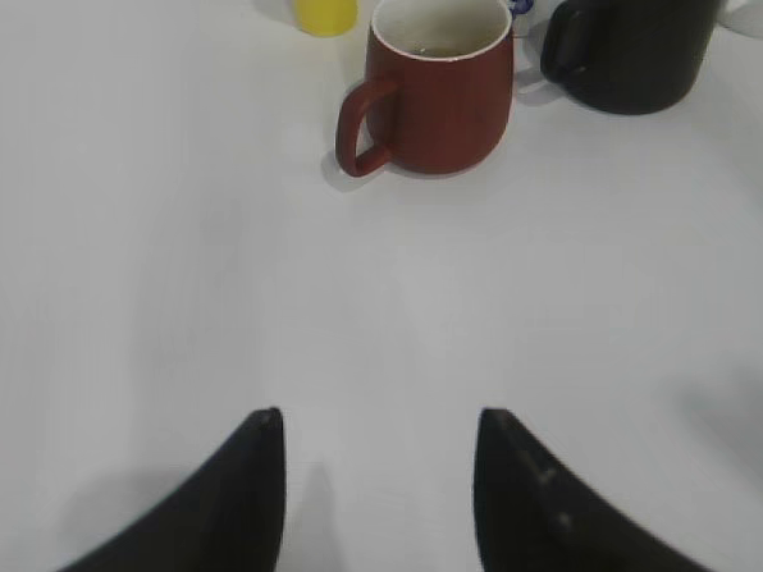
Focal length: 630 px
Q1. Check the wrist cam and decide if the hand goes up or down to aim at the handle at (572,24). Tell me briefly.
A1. Move up in the image.

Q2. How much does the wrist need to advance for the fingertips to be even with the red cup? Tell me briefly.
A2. 260 mm in the pointing direction.

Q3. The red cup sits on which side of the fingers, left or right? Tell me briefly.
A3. It's right for the red cup.

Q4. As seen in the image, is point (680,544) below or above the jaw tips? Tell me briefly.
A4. In the image, point (680,544) is below the jaw tips.

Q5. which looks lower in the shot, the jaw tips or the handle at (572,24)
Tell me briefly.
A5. In the shot, the jaw tips appear lower than the handle at (572,24).

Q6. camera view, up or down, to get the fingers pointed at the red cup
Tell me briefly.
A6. Head up to aim at the red cup.

